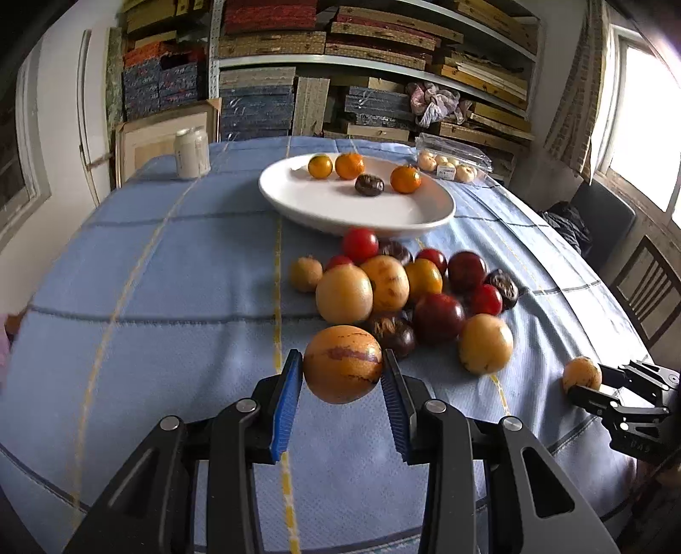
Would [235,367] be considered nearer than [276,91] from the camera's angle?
Yes

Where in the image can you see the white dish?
(353,213)

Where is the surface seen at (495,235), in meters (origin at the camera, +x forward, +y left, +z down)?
(0.336, -0.228, -0.081)

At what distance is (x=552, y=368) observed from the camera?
0.572 ft

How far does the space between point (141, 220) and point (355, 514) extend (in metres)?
0.393

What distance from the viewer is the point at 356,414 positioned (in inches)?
5.83

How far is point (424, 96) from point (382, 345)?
149.0 centimetres

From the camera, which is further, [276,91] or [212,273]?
[276,91]

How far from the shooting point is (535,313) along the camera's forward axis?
0.734ft

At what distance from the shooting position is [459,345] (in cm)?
17.6

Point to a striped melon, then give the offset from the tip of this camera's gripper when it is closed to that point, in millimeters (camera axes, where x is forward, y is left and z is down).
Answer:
(343,370), offset (-28, -1, -3)

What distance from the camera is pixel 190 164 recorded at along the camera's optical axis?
0.355 m

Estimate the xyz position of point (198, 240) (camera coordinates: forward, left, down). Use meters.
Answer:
(0.252, 0.157, -0.054)

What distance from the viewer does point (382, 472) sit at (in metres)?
0.122

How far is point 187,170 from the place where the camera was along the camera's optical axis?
360 mm

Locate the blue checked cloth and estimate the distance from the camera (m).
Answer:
(170,298), 0.193 m

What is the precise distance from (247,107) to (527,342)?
1.455 meters

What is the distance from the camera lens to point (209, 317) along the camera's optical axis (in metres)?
0.186

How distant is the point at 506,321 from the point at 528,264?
14.4 cm

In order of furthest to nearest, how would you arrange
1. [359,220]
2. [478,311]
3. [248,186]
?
[248,186]
[359,220]
[478,311]

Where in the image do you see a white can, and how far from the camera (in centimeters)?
(192, 154), 34.4 centimeters
